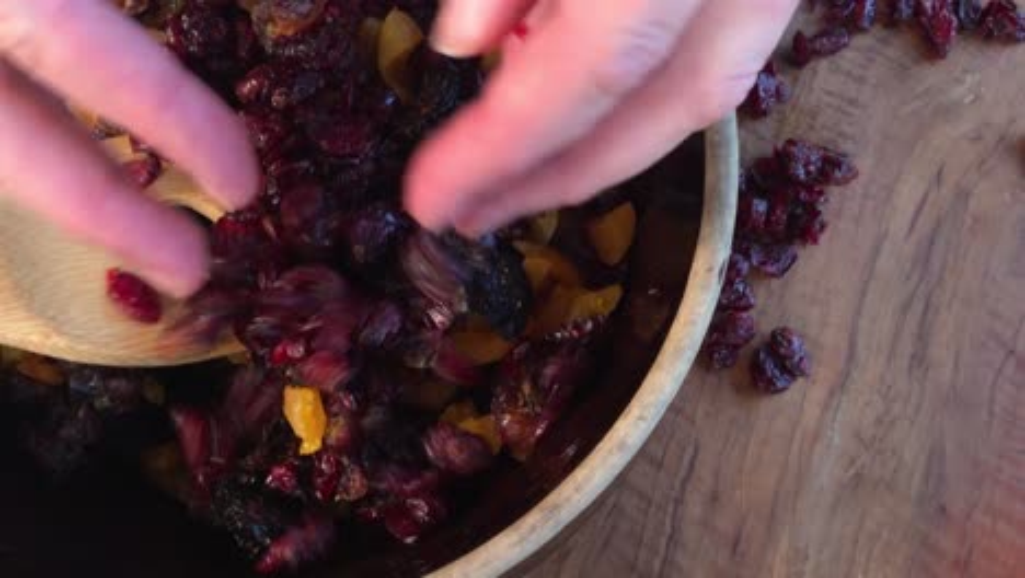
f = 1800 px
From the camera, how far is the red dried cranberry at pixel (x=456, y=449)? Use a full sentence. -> The estimated depth of the red dried cranberry at pixel (x=456, y=449) from the camera is 427 millimeters.
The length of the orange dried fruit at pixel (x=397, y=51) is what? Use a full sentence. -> The estimated length of the orange dried fruit at pixel (x=397, y=51) is 20 millimeters.
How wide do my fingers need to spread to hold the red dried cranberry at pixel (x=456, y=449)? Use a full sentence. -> Measured across, the red dried cranberry at pixel (x=456, y=449) comes to 10 millimeters.
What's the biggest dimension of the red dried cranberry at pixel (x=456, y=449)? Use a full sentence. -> Measured end to end, the red dried cranberry at pixel (x=456, y=449) is approximately 17 millimeters.
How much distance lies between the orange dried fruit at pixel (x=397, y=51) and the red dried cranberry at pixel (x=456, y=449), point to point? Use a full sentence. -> The distance from the orange dried fruit at pixel (x=397, y=51) to the red dried cranberry at pixel (x=456, y=449) is 96 millimeters.
